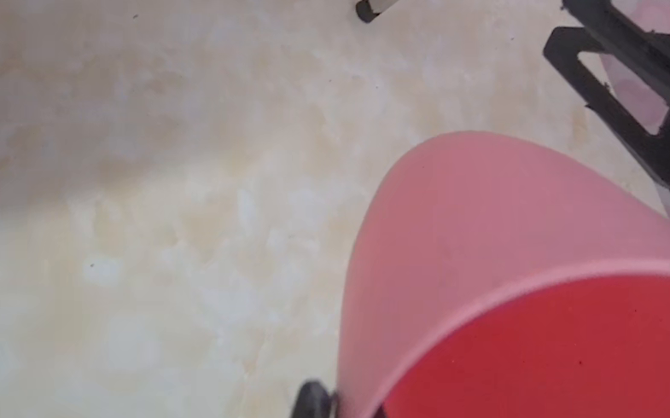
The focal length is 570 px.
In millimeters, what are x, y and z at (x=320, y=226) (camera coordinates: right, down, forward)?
(-9, 7, 330)

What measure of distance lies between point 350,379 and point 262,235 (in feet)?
0.708

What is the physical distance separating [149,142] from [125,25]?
0.058m

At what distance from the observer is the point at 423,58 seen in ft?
1.399

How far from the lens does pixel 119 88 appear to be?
0.269m

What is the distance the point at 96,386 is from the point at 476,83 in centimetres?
34.6

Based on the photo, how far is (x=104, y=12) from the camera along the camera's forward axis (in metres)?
0.270

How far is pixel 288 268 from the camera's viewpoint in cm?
31.0

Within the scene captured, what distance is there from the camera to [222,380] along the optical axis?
276 millimetres

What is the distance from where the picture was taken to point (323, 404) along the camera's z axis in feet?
0.307

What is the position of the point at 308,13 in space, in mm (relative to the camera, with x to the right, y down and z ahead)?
(-18, -120, 358)

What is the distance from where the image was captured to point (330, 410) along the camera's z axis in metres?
0.093

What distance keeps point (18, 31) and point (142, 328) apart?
132mm

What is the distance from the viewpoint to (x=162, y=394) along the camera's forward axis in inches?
10.18

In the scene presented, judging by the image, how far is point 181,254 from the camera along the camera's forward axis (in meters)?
0.274

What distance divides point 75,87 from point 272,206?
0.113 metres

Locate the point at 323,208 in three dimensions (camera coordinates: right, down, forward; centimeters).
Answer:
(-0.7, -0.2, 33.4)

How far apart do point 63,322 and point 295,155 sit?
14.2cm
